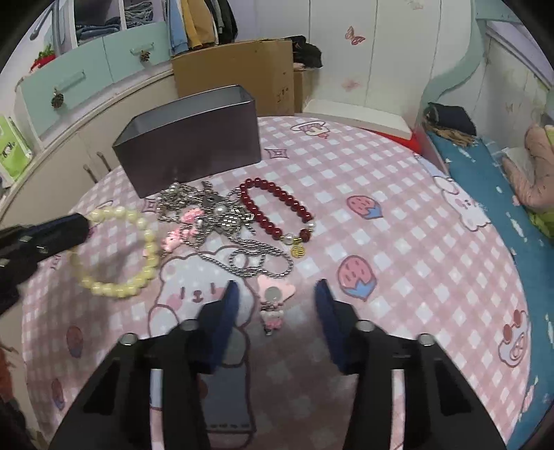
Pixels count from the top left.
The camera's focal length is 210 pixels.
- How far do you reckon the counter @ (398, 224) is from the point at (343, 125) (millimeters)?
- 184 mm
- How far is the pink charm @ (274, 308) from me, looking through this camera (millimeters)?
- 122 mm
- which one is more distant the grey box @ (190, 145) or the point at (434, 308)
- the grey box @ (190, 145)
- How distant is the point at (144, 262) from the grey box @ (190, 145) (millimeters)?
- 112 mm
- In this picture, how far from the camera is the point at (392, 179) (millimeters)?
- 192 mm
